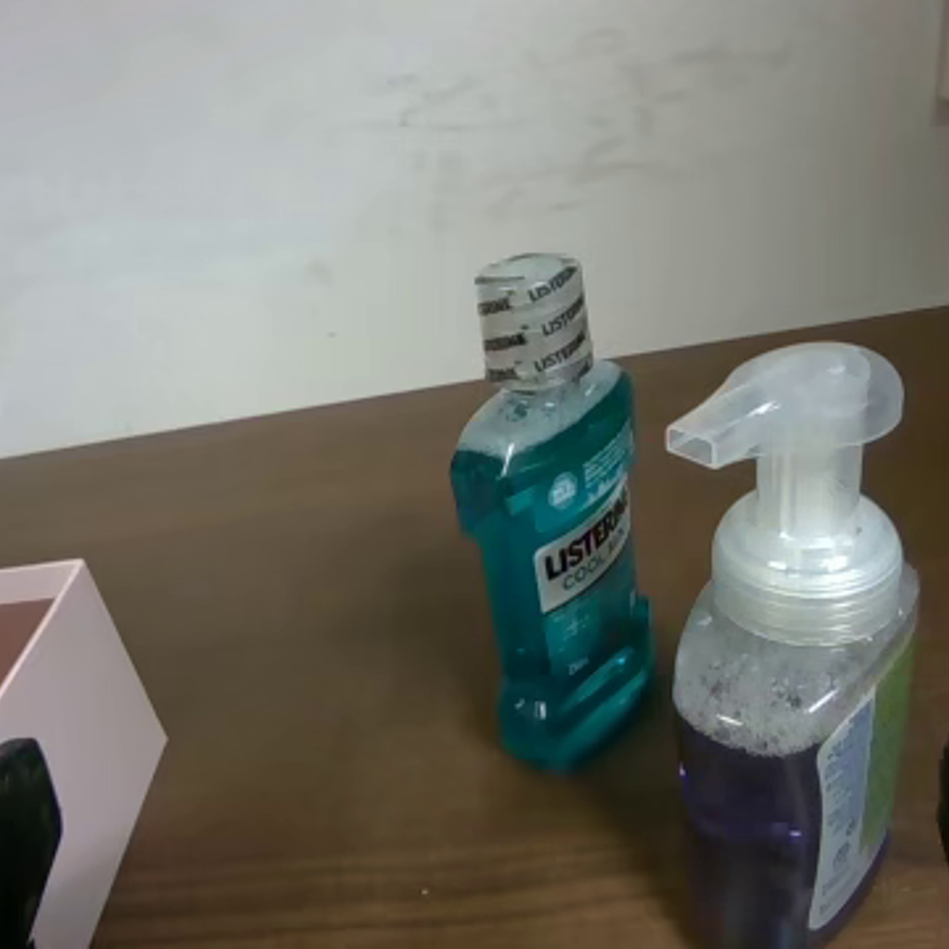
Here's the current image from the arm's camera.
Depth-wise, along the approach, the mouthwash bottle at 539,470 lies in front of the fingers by 16 centimetres.
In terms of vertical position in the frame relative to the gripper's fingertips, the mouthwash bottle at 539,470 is further up.
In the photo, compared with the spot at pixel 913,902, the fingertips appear higher.
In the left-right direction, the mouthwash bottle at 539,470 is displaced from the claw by 2 centimetres right.
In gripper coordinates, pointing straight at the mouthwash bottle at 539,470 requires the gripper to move down.
